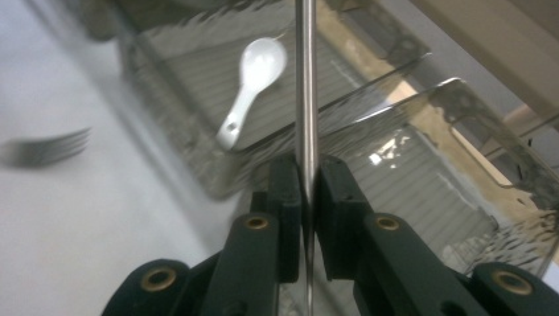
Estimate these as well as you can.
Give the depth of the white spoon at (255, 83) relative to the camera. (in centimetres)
27.8
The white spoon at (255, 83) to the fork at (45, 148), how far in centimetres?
17.4
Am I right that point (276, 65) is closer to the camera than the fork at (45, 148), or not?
no
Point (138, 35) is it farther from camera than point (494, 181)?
no
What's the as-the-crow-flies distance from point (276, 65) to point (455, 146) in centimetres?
21.8
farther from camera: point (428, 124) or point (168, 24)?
point (428, 124)
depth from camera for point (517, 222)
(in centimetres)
29.6
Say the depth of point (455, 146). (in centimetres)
32.1
